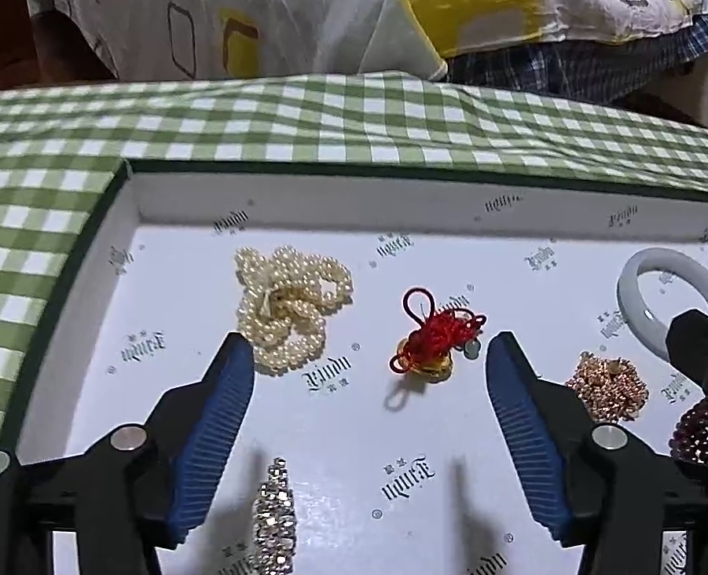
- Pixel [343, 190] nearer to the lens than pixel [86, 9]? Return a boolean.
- True
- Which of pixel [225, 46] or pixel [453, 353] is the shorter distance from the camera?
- Pixel [453, 353].
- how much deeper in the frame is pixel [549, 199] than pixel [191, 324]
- 0.032 m.
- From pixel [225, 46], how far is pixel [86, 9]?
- 0.836 m.
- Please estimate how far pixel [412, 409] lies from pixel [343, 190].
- 0.099 m.
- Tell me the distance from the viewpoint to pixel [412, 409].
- 0.168 m.
